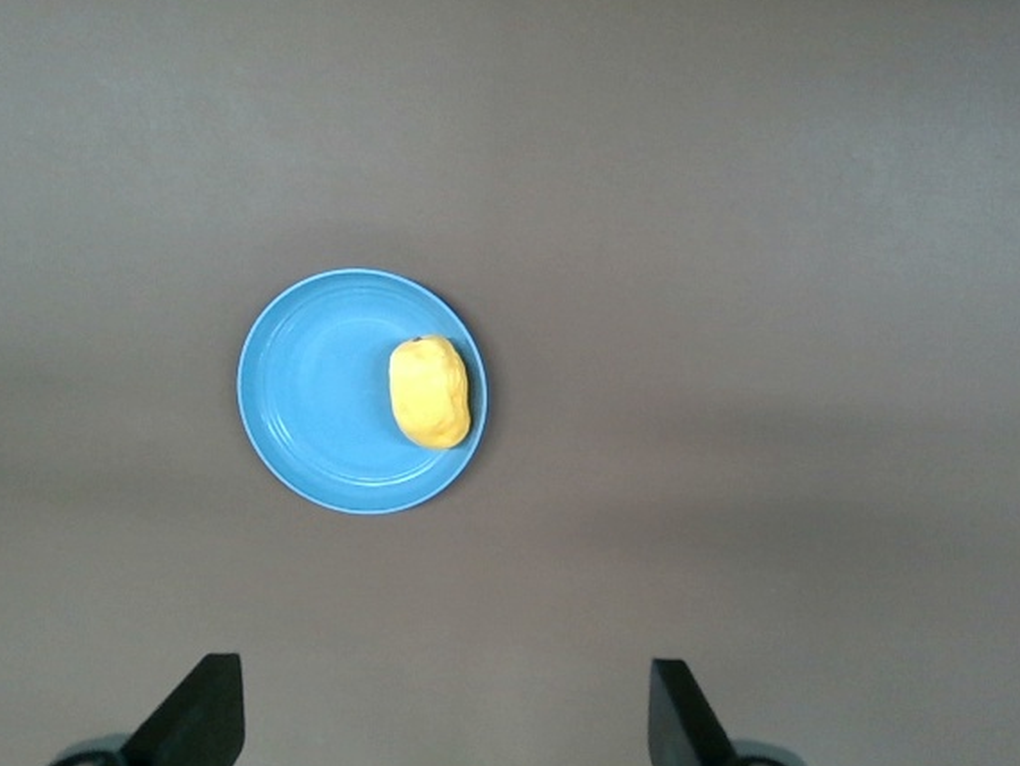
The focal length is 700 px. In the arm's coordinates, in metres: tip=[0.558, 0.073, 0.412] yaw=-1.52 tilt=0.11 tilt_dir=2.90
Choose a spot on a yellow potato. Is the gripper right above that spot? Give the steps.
Yellow potato: pixel (428, 371)
Spot straight below the gripper: (495, 384)
Offset right in the image: about -0.048 m
Offset up in the image: about 0.017 m
Image right, in the arm's axes = (cos(yaw), sin(yaw)) = (cos(-1.52), sin(-1.52)) = (0.051, -0.999)
Image up, in the arm's axes = (-sin(yaw), cos(yaw)) = (0.999, 0.051)
Move = offset right * image right + offset up * image up = -0.048 * (0.051, -0.999) + 0.017 * (0.999, 0.051) = (0.015, 0.049) m
Target = tip + move = (0.558, 0.073) + (0.015, 0.049) = (0.573, 0.122) m
Distance to move = sqrt(0.015^2 + 0.049^2) = 0.051 m
Lined up (within 0.02 m)? 0.051 >= 0.02, so no
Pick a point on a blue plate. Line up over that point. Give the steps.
Blue plate: pixel (321, 426)
Spot straight below the gripper: (495, 384)
Offset right in the image: about -0.144 m
Offset up in the image: about -0.034 m
Image right, in the arm's axes = (cos(yaw), sin(yaw)) = (cos(-1.52), sin(-1.52)) = (0.051, -0.999)
Image up, in the arm's axes = (-sin(yaw), cos(yaw)) = (0.999, 0.051)
Move = offset right * image right + offset up * image up = -0.144 * (0.051, -0.999) + (-0.034) * (0.999, 0.051) = (-0.041, 0.142) m
Target = tip + move = (0.558, 0.073) + (-0.041, 0.142) = (0.517, 0.215) m
Distance to move = sqrt((-0.041)^2 + 0.142^2) = 0.148 m
Lined up before moving (within 0.02 m)? 0.148 >= 0.02, so no
